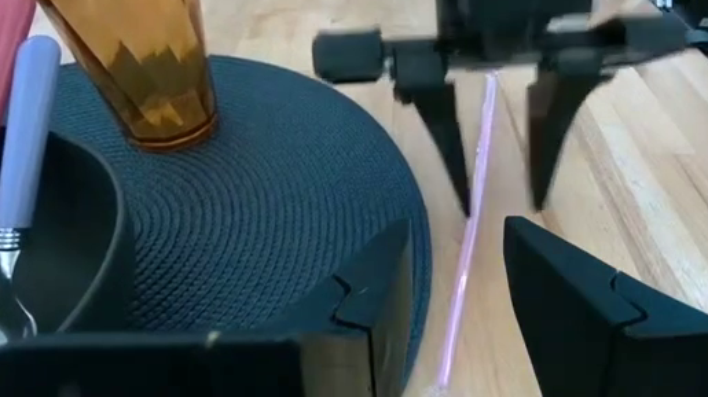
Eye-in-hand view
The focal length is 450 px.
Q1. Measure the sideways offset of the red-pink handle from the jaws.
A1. left by 19.2 cm

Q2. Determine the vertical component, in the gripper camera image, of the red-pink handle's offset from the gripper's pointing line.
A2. up by 5.1 cm

